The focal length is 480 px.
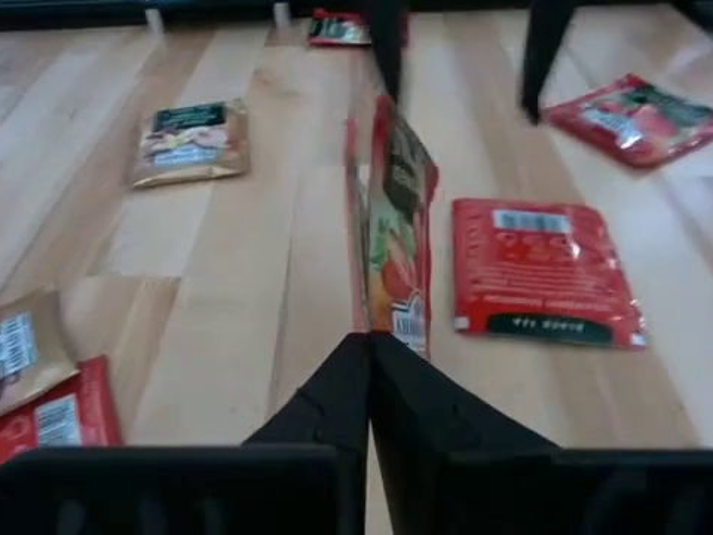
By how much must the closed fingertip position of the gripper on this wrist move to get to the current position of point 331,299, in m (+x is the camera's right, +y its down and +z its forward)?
(-0.013, -0.008, 0.080)

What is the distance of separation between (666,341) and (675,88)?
0.674 feet

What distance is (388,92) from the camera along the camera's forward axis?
5.64 inches

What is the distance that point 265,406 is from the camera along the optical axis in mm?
157

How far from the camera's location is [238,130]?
0.902 feet

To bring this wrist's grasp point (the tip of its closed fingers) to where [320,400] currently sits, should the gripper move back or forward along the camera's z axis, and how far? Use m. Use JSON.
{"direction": "back", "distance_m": 0.038}

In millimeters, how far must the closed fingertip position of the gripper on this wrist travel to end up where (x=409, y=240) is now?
36

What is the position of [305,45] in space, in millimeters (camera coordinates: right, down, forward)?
(-39, -168, 363)

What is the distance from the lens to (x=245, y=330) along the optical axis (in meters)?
0.18

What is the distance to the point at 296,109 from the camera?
0.30 m

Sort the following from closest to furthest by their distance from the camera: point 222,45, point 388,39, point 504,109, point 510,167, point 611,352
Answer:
point 388,39 → point 611,352 → point 510,167 → point 504,109 → point 222,45

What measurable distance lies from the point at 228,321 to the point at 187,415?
4.0 cm

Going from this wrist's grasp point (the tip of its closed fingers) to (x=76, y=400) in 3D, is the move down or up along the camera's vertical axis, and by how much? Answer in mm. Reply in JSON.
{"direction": "down", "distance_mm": 24}

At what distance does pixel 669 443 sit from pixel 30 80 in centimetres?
42.5

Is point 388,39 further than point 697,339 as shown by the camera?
No

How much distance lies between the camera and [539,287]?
186 mm

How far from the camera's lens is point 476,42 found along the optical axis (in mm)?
358

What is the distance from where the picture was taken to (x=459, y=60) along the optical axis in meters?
0.34

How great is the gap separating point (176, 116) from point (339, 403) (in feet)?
0.86

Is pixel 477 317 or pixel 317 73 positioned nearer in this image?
pixel 477 317

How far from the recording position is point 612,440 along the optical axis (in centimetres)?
14.9

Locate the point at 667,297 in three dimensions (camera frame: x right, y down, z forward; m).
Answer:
(0.118, 0.012, 0.189)

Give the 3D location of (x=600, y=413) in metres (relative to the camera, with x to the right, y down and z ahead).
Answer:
(0.077, 0.046, 0.156)

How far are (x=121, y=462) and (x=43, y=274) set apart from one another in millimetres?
205

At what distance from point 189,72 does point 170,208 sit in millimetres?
157

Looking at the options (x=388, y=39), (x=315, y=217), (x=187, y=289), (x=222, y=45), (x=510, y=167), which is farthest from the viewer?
(x=222, y=45)

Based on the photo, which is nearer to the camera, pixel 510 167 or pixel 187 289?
pixel 187 289
